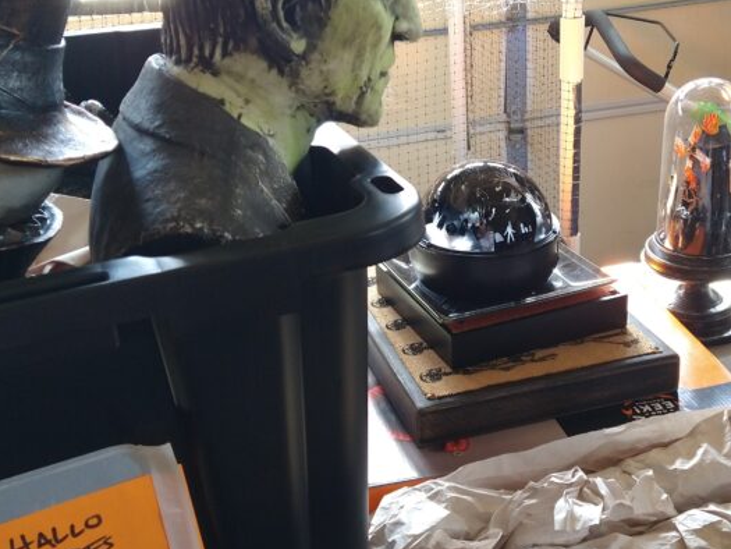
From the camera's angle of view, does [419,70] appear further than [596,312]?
Yes

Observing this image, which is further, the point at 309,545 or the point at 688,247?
the point at 688,247

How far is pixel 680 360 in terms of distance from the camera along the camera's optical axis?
0.91m

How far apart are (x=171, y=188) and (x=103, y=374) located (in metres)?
0.12

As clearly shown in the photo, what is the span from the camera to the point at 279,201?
607mm

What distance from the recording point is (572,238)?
1.33 metres

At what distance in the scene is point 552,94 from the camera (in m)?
2.36

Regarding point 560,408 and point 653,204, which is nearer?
point 560,408

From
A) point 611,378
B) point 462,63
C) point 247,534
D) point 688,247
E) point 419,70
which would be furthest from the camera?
point 419,70

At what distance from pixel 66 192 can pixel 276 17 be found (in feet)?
0.90

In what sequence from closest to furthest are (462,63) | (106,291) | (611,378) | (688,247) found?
(106,291) < (611,378) < (688,247) < (462,63)

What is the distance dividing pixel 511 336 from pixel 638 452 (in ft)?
0.56

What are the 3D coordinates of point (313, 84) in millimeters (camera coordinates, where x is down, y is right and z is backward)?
(-117, -30, -623)

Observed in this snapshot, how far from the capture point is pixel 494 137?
2.36 meters

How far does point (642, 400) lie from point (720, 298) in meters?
0.29

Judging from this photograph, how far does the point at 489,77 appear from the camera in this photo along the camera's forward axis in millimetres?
2322

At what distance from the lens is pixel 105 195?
2.03 feet

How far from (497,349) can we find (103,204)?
0.40 meters

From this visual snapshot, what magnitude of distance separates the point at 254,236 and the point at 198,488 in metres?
0.14

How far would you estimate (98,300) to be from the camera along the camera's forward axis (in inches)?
18.3

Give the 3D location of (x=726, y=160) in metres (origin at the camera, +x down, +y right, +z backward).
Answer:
(-0.13, 0.41, -1.11)

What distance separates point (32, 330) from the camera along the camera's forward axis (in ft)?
1.49

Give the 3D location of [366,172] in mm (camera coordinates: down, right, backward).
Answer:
(-63, 2, -622)
